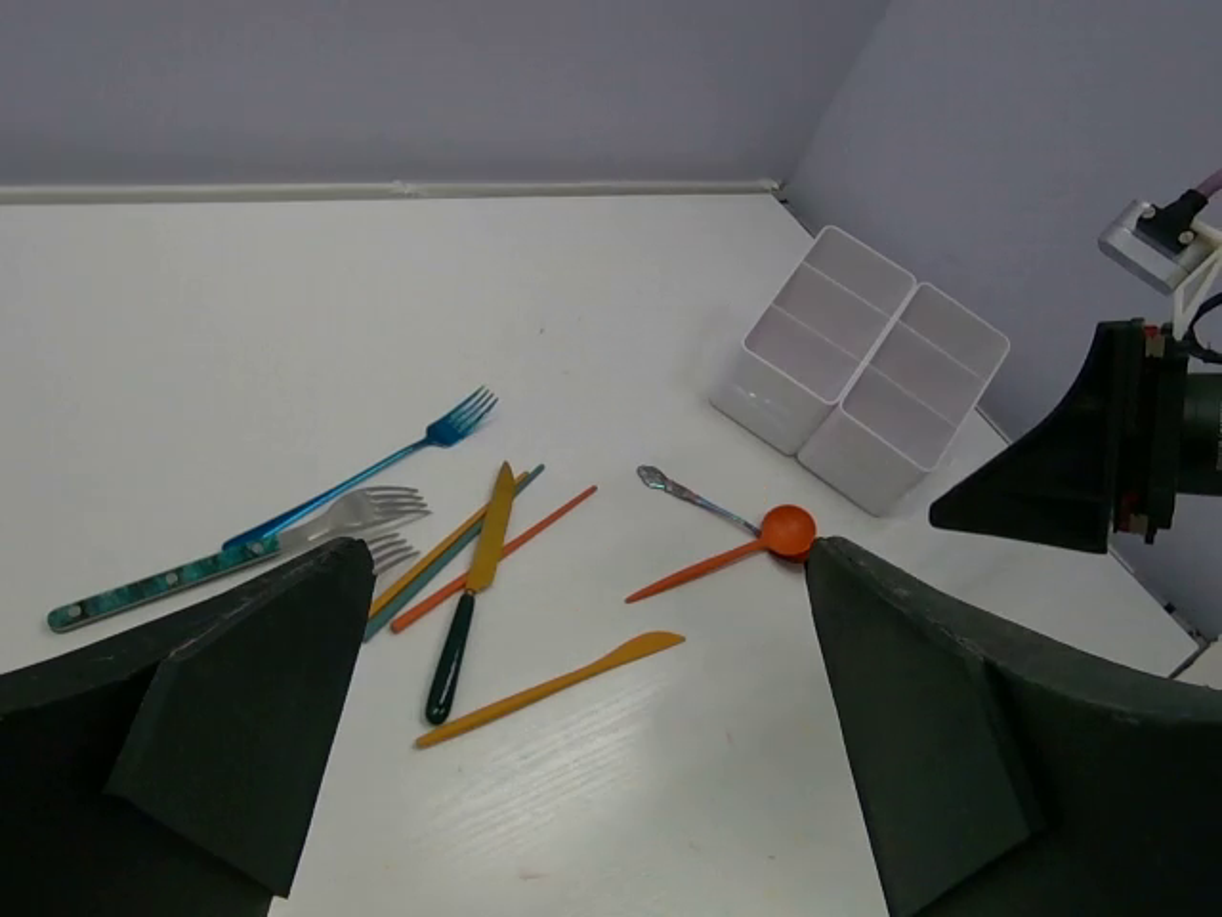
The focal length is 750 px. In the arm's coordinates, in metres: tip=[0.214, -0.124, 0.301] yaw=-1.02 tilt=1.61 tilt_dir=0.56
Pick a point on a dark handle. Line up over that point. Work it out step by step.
Dark handle: at (455, 640)
Spot straight below the gripper: (407, 889)
Offset right in the picture ≈ 0.004 m
Offset up in the picture ≈ 0.129 m
Picture right, in the arm's axes = (cos(yaw), sin(yaw)) = (cos(-1.02), sin(-1.02)) = (0.523, -0.852)
Picture up, in the arm's axes = (-sin(yaw), cos(yaw)) = (0.852, 0.523)
Move = offset right × picture right + offset up × picture up = 0.004 × (0.523, -0.852) + 0.129 × (0.852, 0.523) = (0.112, 0.064) m
Target = tip + move = (0.214, -0.124) + (0.112, 0.064) = (0.326, -0.060) m
Length of the move = √(0.112² + 0.064²) = 0.129 m
Lined up before moving (within 0.02 m)? 0.129 ≥ 0.02, so no
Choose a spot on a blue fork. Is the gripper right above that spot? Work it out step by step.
Blue fork: at (451, 428)
Spot straight below the gripper: (407, 889)
Offset right in the picture ≈ -0.021 m (measured parallel to the ground, though from here the point appears right of the landing spot)
Offset up in the picture ≈ 0.296 m
Picture right, in the arm's axes = (cos(yaw), sin(yaw)) = (cos(-1.02), sin(-1.02)) = (0.523, -0.852)
Picture up, in the arm's axes = (-sin(yaw), cos(yaw)) = (0.852, 0.523)
Move = offset right × picture right + offset up × picture up = -0.021 × (0.523, -0.852) + 0.296 × (0.852, 0.523) = (0.241, 0.173) m
Target = tip + move = (0.214, -0.124) + (0.241, 0.173) = (0.455, 0.049) m
Length of the move = √(0.241² + 0.173²) = 0.297 m
Lined up (within 0.02 m)? 0.297 ≥ 0.02, so no
